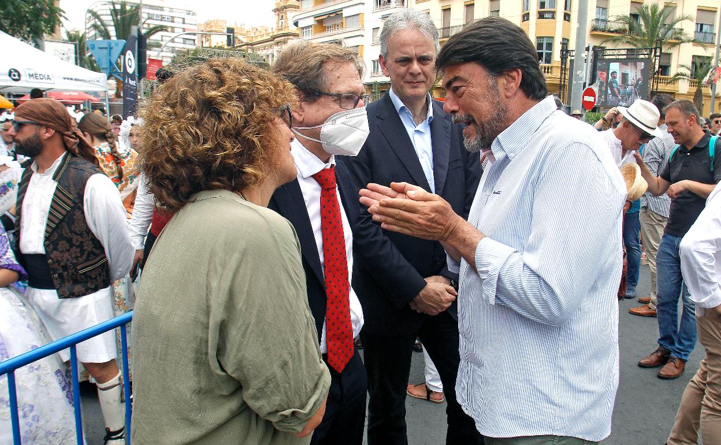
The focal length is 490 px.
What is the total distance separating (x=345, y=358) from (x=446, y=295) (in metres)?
0.69

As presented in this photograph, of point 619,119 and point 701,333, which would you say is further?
point 619,119

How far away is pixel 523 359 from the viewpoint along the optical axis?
63.9 inches

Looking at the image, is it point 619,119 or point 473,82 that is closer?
point 473,82

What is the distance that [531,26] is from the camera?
39.7 meters

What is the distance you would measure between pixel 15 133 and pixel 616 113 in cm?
760

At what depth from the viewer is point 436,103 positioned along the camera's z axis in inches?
123

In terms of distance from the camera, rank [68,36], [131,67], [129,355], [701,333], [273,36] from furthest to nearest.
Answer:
[273,36], [68,36], [131,67], [129,355], [701,333]

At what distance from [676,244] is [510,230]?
3.64 m

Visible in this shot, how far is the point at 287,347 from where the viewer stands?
4.02 feet

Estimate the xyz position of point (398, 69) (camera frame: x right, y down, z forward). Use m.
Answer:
(0.22, -0.89, 2.88)

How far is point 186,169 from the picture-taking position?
1265mm

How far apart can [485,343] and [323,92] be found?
1.25 metres

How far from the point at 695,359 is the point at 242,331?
16.5 ft

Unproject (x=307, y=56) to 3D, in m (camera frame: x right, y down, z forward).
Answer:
(-0.23, -0.73, 2.18)

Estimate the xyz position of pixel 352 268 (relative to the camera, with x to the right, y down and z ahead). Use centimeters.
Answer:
(-4, 25, 267)

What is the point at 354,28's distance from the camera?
49281 mm

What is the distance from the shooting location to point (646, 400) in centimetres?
393

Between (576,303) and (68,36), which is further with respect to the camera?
(68,36)

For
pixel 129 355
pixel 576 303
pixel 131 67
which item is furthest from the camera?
pixel 131 67

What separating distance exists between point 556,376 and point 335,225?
1013 millimetres

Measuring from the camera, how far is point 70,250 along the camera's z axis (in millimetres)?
3041

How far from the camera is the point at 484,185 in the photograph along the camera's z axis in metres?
1.92
